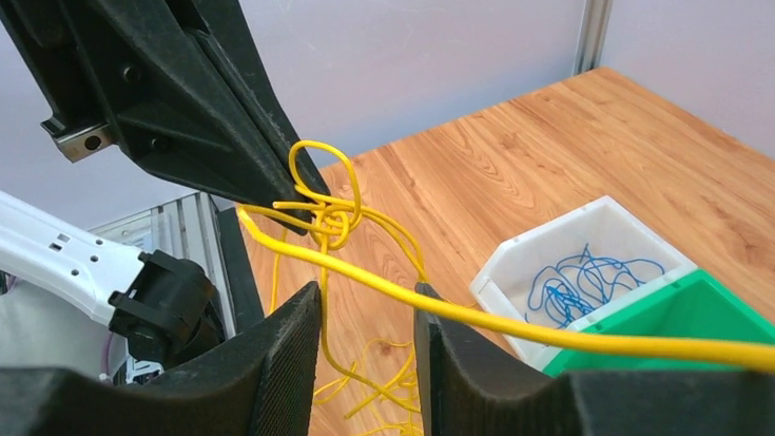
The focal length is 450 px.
Does the white bin @ <600, 226> lie closer than 20 centimetres to the tips of the claw? Answer yes or no.

No.

Looking at this frame, how far are the fingertips from the green plastic bin @ <694, 310>? Roughly is fine.

Approximately 42 centimetres.

